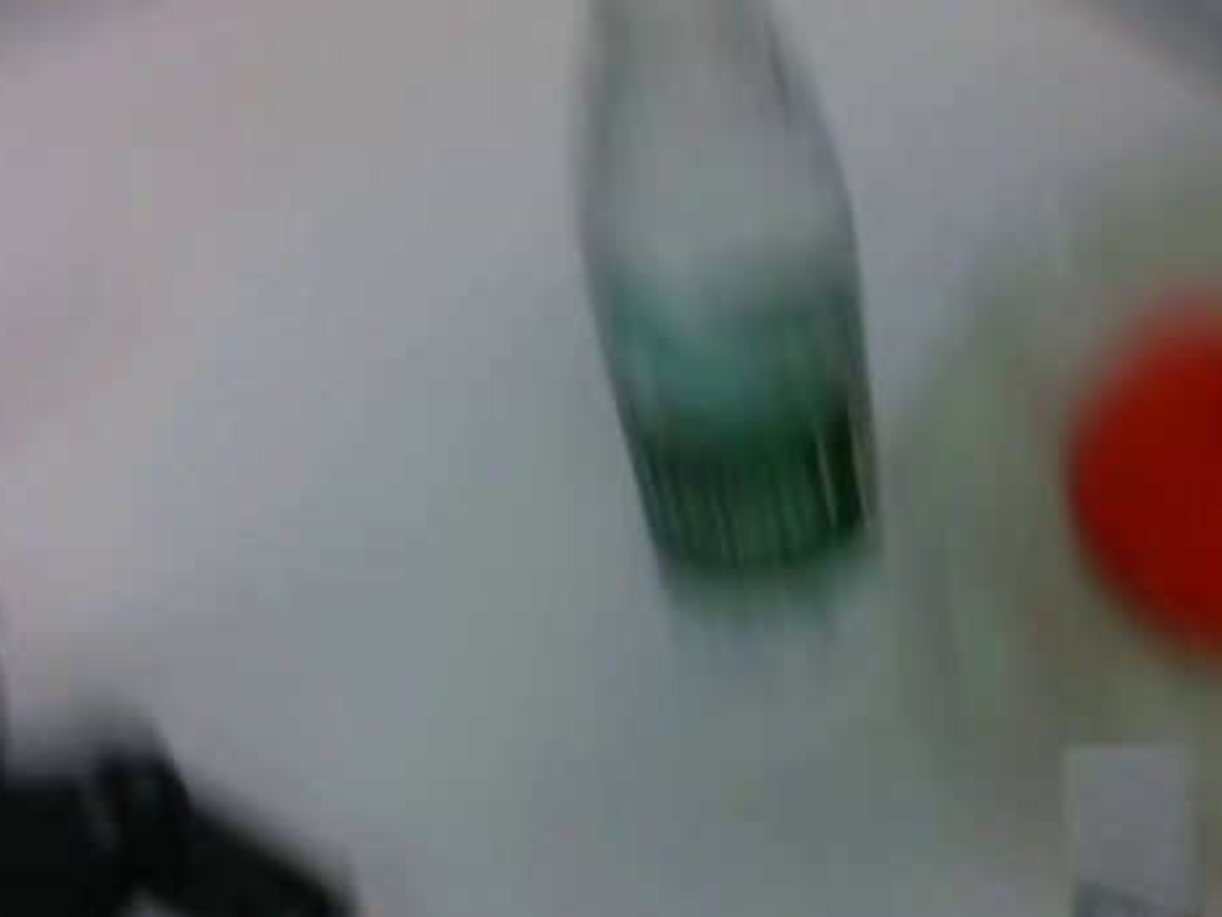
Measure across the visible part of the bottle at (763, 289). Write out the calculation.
True span ≈ 5.9 cm
Edges: (592, 309), (859, 279)
Span in pixels = √((859 - 592)² + (309 - 279)²) = 269 px
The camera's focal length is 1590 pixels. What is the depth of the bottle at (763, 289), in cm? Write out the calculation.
Depth = focal length · true span / span in pixels = 1590 · 5.9 / 269 = 34.9 cm
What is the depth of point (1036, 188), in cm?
53.9
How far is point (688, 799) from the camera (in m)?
0.397
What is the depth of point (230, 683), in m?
0.442
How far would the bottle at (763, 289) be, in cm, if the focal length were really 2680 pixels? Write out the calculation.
Depth = focal length · true span / span in pixels = 2680 · 5.9 / 269 = 58.8 cm
